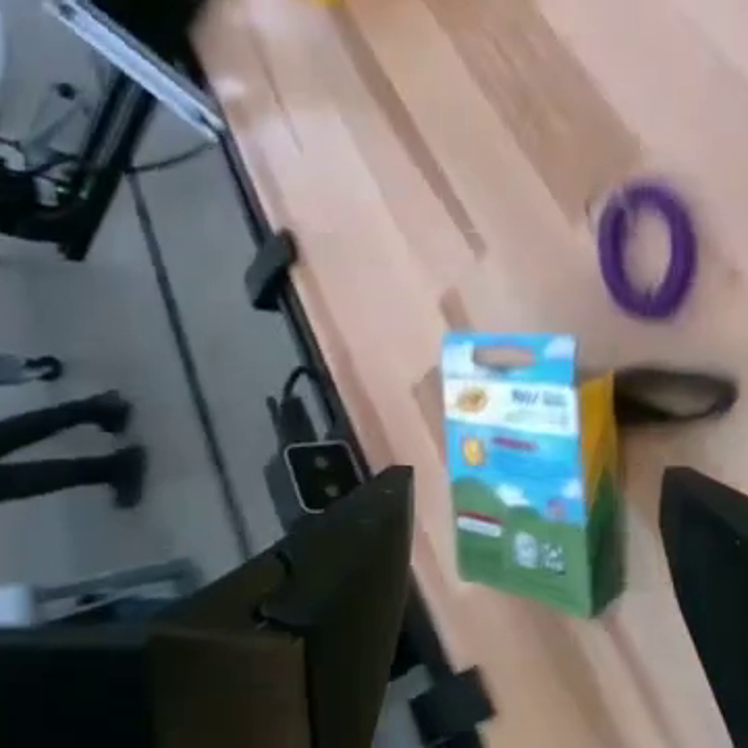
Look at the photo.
Looking at the picture, what's the actual width of the Crayola box at column 530, row 424?
[A] 7 centimetres
[B] 3 centimetres
[C] 5 centimetres
[D] 11 centimetres
A
How long is the Crayola box at column 530, row 424 at its longest point?
[A] 11 centimetres
[B] 21 centimetres
[C] 6 centimetres
[D] 38 centimetres
A
what is distance of the Crayola box at column 530, row 424 to the camera
[A] 47 centimetres
[B] 83 centimetres
[C] 27 centimetres
C
